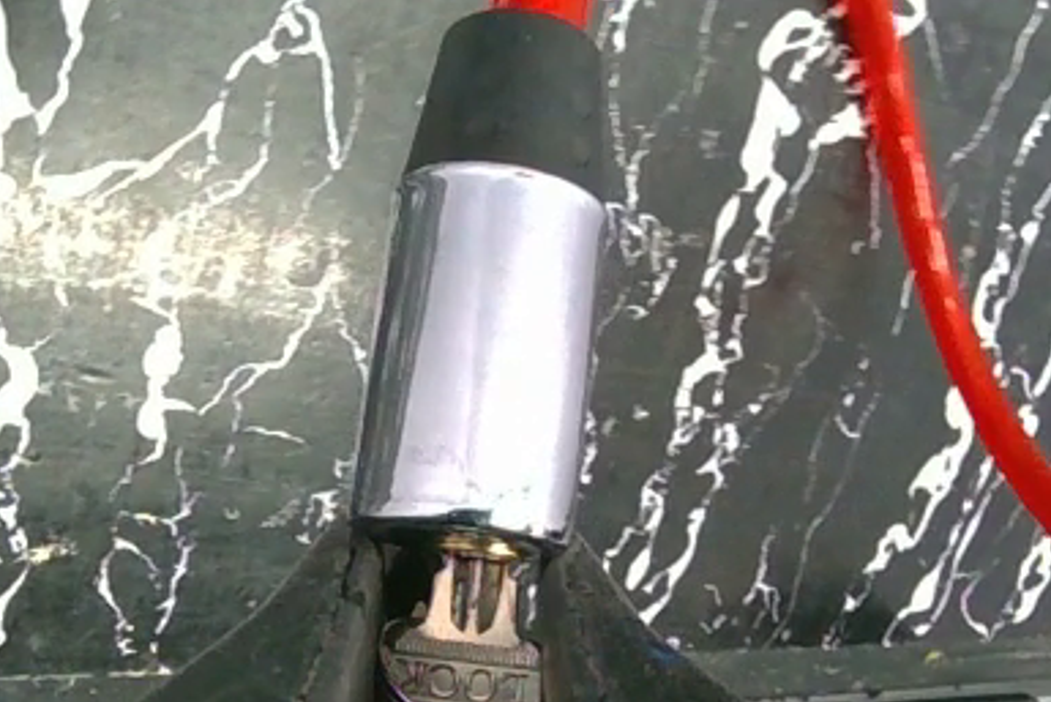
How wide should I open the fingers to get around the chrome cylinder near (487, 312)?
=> That'd be about 2.3 cm.
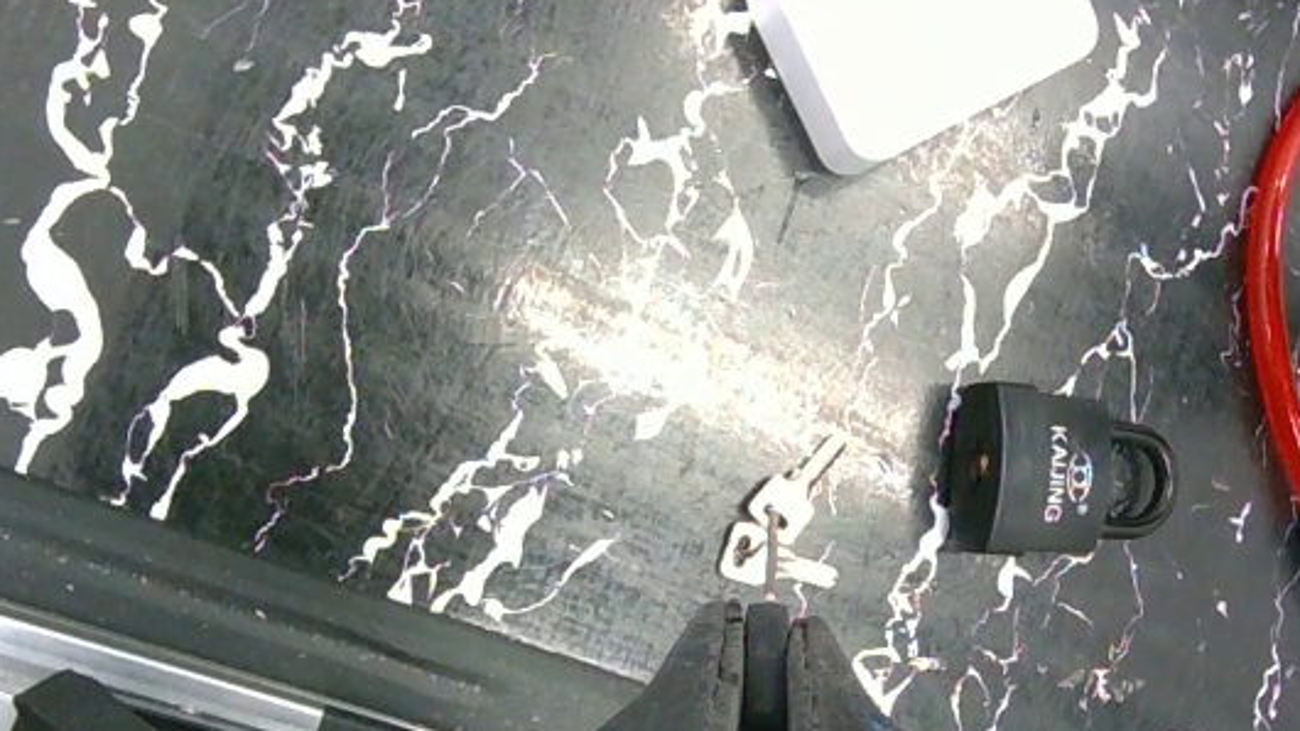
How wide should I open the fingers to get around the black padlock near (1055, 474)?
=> That'd be about 5.2 cm.
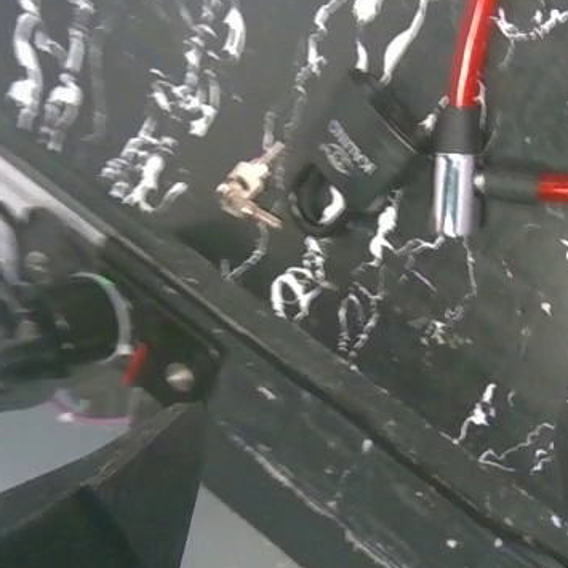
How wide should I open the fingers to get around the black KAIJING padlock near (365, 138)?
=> That'd be about 5.4 cm.
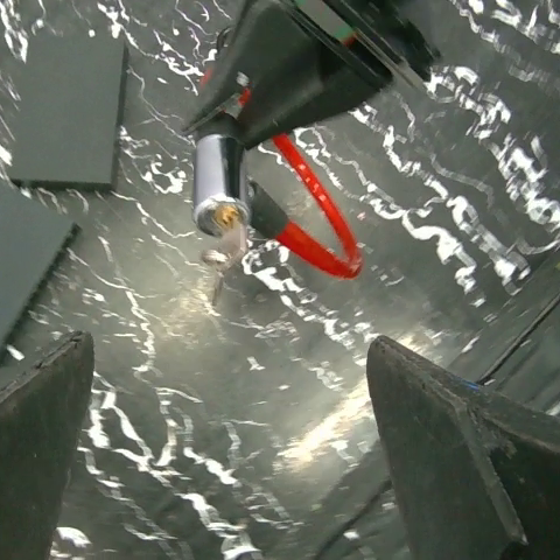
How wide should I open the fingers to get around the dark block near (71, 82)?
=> That'd be about 10.2 cm.
